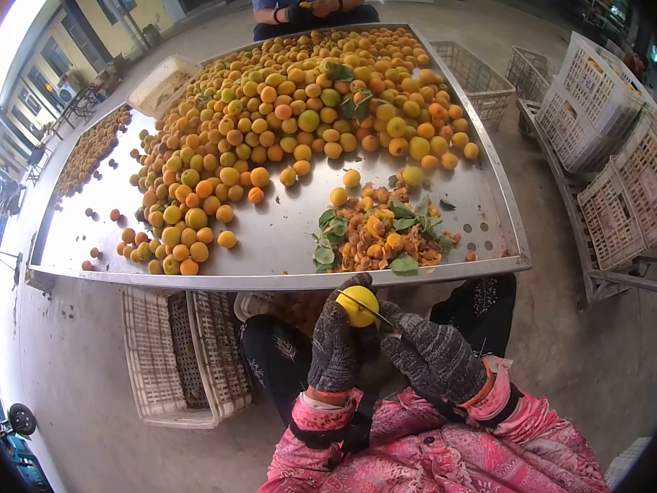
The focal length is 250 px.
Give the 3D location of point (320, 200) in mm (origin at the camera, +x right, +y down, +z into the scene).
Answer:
(-16, -96, 521)

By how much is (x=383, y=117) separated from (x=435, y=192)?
197 mm

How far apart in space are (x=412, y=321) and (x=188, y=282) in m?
0.402

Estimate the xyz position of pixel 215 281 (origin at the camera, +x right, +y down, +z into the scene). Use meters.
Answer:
(-0.203, 0.065, 0.422)

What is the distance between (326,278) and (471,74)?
1242 mm

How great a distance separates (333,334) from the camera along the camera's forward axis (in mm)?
245

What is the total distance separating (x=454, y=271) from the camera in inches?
14.85

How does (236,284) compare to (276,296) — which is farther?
(276,296)

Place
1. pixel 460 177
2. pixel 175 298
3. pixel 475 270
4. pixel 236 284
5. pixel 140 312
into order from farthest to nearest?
1. pixel 175 298
2. pixel 140 312
3. pixel 460 177
4. pixel 236 284
5. pixel 475 270

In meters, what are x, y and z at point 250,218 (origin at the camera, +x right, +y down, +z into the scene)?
(-0.172, -0.061, 0.536)

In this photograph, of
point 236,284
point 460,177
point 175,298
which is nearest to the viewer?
point 236,284

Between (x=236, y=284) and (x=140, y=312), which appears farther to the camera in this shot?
(x=140, y=312)

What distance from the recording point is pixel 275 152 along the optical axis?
54.6cm

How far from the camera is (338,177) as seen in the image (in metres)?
0.532

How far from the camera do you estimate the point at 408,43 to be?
2.056 ft

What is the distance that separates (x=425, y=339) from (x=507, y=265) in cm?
25.9

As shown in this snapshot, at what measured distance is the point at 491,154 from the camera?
434 mm

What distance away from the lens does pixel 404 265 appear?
1.277 feet

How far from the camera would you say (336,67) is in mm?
477

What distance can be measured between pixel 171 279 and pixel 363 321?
1.301ft

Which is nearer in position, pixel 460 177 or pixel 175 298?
pixel 460 177

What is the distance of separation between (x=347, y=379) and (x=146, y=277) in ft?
1.569

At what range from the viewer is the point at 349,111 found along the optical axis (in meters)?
0.522
